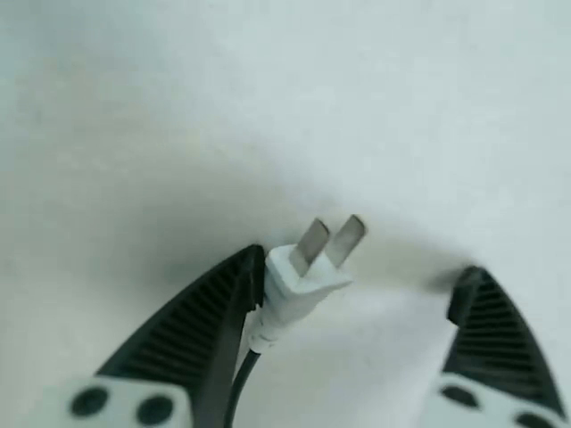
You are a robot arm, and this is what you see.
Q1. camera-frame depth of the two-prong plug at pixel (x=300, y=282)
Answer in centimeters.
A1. Approx. 11.5 cm.

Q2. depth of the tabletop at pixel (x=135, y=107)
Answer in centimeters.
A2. Approx. 11.2 cm.

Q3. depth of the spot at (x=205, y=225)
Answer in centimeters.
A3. Approx. 12.8 cm.

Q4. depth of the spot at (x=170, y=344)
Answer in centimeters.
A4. Approx. 9.1 cm.

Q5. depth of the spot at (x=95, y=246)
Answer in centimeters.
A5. Approx. 13.2 cm.

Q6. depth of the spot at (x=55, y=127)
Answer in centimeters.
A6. Approx. 11.5 cm.

